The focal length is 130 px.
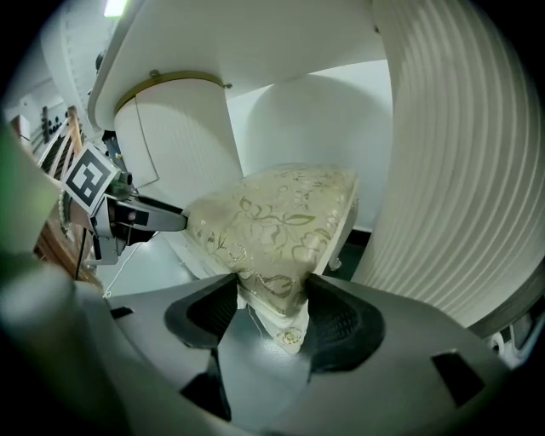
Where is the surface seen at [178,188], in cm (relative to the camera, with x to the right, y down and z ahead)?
(-25.9, -7.2, 30.1)

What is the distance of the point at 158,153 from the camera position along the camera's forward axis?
0.239 metres

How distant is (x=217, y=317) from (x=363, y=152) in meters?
0.581

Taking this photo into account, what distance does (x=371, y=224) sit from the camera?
0.517 meters

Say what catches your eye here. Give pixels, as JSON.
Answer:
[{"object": "stool", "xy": [272, 230]}]

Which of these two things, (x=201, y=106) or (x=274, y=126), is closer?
(x=201, y=106)

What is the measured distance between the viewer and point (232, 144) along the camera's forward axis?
393mm

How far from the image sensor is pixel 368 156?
1.301 feet

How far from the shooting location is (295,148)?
0.535 metres

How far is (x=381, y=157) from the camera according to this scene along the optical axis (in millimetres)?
371

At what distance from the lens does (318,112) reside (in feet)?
1.333

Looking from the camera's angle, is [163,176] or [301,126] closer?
[163,176]

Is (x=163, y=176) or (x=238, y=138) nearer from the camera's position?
(x=163, y=176)

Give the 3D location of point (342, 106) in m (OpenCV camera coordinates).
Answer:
(0.248, -0.393, 0.349)

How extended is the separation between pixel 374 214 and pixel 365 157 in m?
0.249

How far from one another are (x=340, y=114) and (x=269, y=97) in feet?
1.035

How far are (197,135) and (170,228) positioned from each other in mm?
259

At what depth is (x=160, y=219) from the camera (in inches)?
5.89
